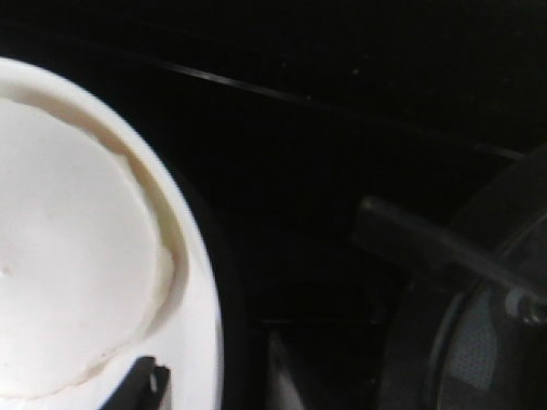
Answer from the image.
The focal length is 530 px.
Please report the up or down distance, in the wrist camera image, between the gripper's pointing line and the egg. Reply in plain English.
In the gripper frame, the vertical correction needed to align with the egg is 0.008 metres up.
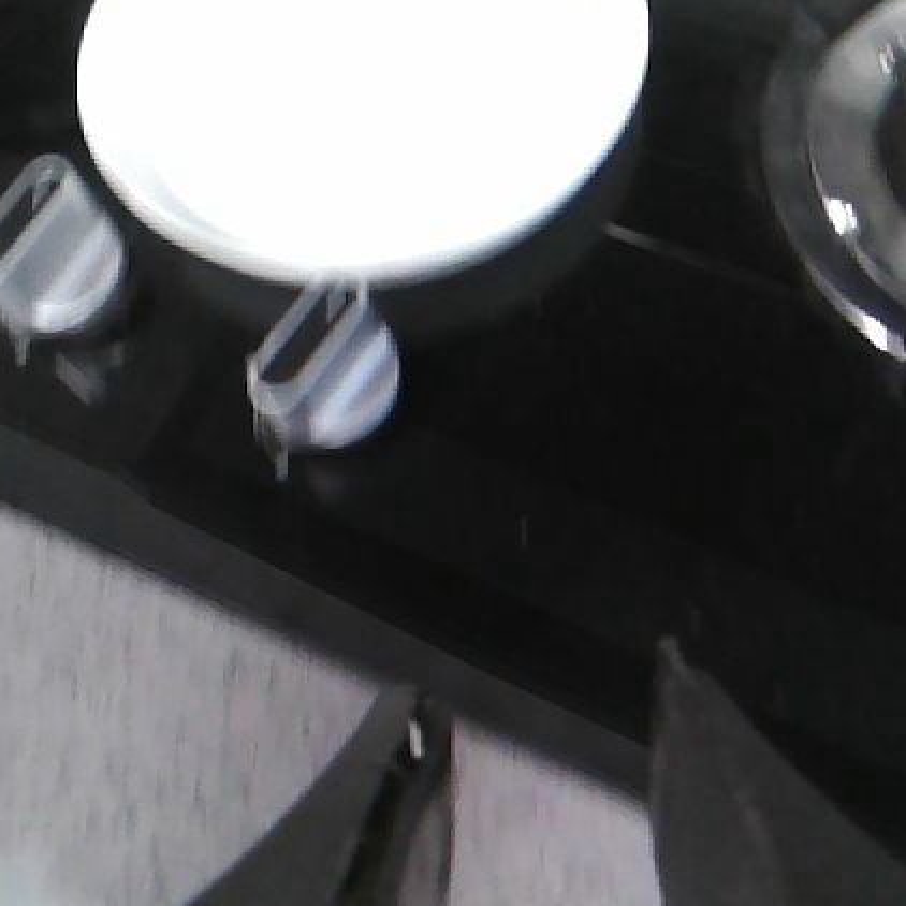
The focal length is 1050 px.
Please report the up or down distance, in the wrist camera image, between the gripper's pointing line and the plate at (305, 129). Reply in plain English.
In the gripper frame, the vertical correction needed to align with the plate at (305, 129) is 0.052 metres up.
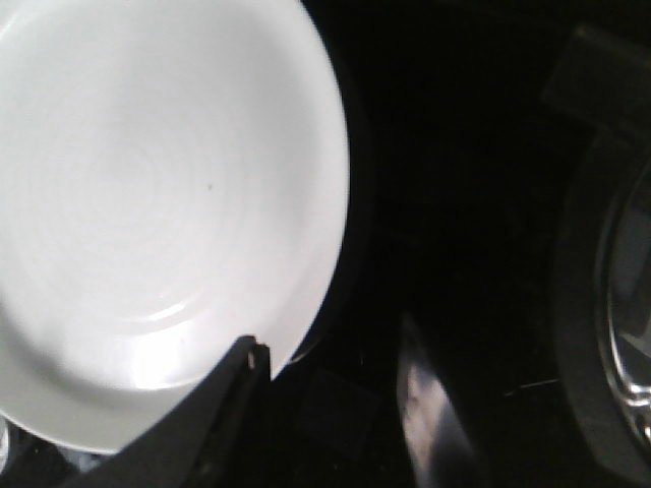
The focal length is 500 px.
Please report the up or down distance, in the wrist camera image, between the gripper's pointing line and the plate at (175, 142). Reply in plain English.
In the gripper frame, the vertical correction needed to align with the plate is 0.036 metres up.
